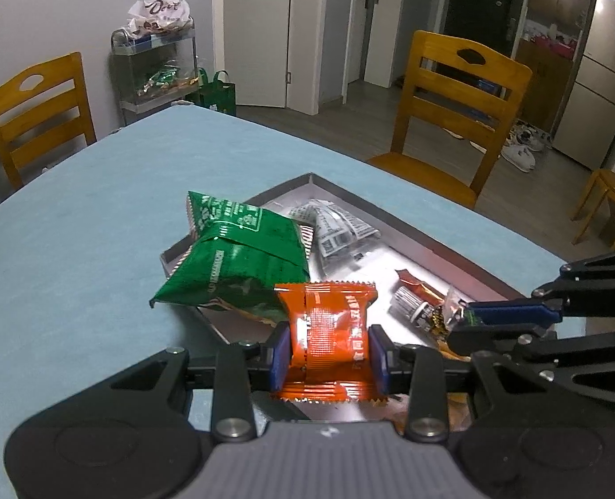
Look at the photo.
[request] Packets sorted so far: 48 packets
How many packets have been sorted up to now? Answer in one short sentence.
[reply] So far, 48 packets have been sorted.
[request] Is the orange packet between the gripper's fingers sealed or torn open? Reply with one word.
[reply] Sealed
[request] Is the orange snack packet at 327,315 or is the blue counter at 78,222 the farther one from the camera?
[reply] The blue counter
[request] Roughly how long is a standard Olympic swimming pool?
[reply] About 50 metres
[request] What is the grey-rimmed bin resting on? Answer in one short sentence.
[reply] The bin is resting on the light blue tabletop.
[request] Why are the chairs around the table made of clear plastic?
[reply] They aren't; they look wooden.
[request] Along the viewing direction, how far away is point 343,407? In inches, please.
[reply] Around 8.5 inches
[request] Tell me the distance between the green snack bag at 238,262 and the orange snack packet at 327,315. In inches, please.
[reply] Around 3.3 inches
